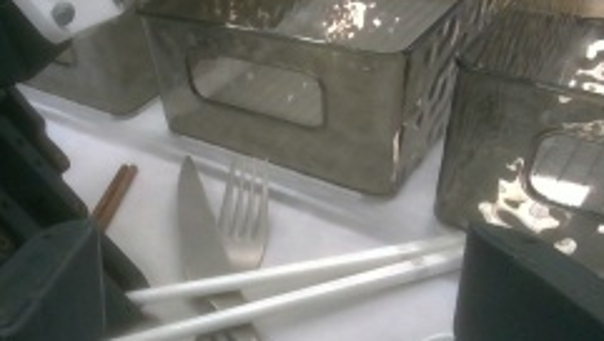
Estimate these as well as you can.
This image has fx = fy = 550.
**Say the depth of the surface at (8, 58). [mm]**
About 148 mm.

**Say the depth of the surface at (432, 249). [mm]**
About 246 mm.

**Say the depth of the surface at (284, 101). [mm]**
About 282 mm.

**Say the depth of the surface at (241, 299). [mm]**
About 219 mm.

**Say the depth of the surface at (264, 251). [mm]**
About 248 mm.

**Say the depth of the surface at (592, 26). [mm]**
About 417 mm.

